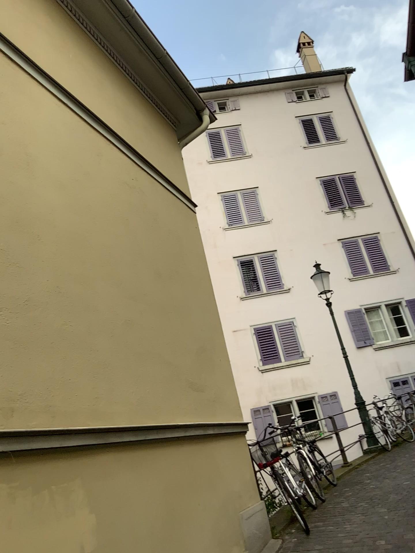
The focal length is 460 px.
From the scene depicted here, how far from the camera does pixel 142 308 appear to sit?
4090 millimetres

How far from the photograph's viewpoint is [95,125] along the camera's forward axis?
4.49 meters

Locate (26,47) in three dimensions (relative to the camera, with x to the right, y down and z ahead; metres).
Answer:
(-1.50, -1.87, 3.80)

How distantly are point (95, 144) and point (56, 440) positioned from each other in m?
2.79

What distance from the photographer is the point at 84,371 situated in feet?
10.1

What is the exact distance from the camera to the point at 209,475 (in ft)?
13.7

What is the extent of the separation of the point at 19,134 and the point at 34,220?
690 millimetres

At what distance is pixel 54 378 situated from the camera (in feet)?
9.22

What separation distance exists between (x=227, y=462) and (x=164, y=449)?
122cm

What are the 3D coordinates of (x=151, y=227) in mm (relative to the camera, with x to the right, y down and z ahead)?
(-605, -512, 4910)

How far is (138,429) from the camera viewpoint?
3.32 m

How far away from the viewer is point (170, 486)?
3533 mm

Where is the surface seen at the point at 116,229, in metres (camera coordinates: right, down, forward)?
(-0.83, -0.41, 4.16)

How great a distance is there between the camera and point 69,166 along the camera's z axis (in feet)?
12.4

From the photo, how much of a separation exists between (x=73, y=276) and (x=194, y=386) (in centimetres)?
183

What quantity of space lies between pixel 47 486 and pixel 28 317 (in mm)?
957

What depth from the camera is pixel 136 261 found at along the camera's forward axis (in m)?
4.29

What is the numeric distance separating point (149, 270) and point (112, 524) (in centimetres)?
228
